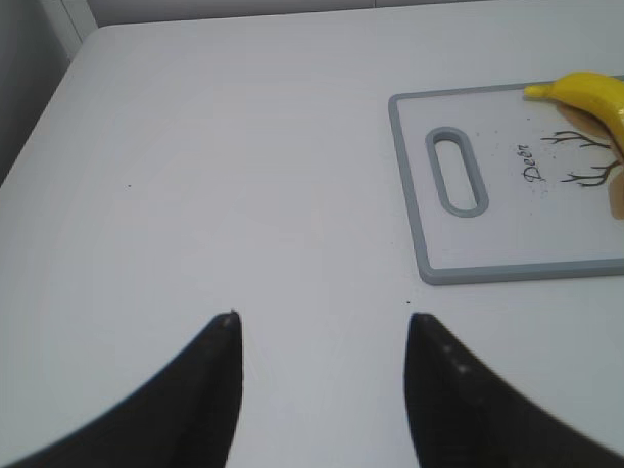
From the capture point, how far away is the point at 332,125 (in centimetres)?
50.9

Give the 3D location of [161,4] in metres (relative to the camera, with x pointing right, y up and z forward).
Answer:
(-0.205, 0.313, 0.682)

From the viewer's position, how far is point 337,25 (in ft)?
2.056

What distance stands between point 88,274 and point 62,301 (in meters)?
0.029

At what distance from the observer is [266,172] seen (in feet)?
1.559

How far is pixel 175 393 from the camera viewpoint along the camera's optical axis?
0.087 metres

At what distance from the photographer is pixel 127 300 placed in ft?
1.313

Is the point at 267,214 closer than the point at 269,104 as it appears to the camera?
Yes

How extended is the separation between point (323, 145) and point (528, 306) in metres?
0.237

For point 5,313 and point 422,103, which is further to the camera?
point 422,103

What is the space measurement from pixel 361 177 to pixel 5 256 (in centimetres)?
32.0

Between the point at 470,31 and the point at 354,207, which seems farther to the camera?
the point at 470,31

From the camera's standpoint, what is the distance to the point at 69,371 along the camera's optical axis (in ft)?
1.206

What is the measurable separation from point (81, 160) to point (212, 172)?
141 mm

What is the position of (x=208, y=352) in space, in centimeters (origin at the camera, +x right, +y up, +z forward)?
(-2.1, -2.4, 10.3)

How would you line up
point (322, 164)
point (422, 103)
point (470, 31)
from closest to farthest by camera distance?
1. point (322, 164)
2. point (422, 103)
3. point (470, 31)

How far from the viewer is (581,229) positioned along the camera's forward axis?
15.64 inches

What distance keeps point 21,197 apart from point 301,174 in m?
0.269

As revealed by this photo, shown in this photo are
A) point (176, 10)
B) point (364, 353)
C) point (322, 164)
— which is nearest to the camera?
point (364, 353)

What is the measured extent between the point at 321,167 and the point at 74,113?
29.6 cm

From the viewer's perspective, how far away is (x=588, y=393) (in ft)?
1.069

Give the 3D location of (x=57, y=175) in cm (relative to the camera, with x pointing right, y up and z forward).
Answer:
(-25.2, 5.8, 49.9)

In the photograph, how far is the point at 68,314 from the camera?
398 millimetres
